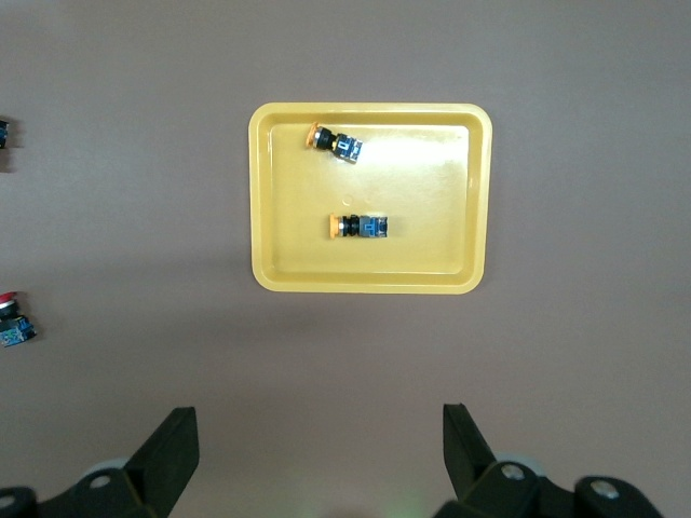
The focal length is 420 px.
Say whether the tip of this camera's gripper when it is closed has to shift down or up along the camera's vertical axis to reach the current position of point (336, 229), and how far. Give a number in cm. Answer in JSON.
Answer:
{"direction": "up", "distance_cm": 10.5}

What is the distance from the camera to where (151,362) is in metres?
0.663

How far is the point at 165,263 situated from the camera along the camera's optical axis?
0.636 metres

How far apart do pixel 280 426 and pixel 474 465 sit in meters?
0.616

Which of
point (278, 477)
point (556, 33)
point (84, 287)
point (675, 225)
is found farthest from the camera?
point (278, 477)

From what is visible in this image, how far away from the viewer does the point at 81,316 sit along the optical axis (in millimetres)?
655

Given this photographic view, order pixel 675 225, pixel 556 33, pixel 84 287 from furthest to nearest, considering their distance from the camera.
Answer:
pixel 84 287 > pixel 675 225 > pixel 556 33

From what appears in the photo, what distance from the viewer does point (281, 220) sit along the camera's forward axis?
621mm

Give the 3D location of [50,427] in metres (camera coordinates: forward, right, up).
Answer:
(0.689, -0.496, -0.279)

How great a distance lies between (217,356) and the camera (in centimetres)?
65.7

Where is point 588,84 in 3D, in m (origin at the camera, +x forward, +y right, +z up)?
(0.573, 0.334, 0.244)

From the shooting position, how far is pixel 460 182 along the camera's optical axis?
0.603m

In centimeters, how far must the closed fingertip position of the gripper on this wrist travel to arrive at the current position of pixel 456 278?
48.1

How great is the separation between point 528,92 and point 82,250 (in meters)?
0.698

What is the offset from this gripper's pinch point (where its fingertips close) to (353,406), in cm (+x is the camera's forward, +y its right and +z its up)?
(49.9, 2.0, -17.2)

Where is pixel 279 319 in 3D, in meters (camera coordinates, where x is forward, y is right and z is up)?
(0.644, -0.106, -0.091)

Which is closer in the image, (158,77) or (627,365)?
(158,77)

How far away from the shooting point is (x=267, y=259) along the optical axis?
2.024 ft

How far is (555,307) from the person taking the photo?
2.053 feet

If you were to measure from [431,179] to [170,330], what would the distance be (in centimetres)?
46.3

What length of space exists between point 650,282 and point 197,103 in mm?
715

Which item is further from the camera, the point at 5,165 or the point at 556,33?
the point at 5,165

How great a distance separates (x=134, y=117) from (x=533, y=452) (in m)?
0.802

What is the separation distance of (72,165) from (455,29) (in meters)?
0.586

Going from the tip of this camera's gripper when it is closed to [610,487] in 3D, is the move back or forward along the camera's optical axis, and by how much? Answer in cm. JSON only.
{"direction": "back", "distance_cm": 7.0}

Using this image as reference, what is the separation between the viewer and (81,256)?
0.639 meters
